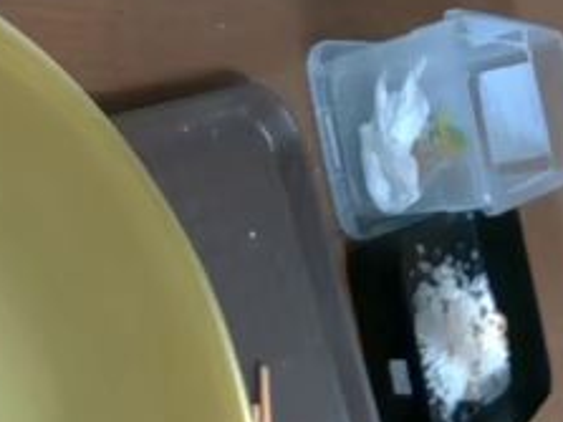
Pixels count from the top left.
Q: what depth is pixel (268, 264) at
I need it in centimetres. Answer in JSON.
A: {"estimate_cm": 48.1}
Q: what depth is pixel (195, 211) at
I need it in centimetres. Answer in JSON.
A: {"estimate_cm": 42.9}
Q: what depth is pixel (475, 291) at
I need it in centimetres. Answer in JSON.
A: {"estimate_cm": 74.5}
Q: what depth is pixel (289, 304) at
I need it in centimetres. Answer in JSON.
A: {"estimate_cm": 49.3}
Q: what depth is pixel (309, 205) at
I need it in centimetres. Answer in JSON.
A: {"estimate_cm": 51.6}
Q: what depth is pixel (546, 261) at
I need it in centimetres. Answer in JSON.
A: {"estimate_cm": 96.1}
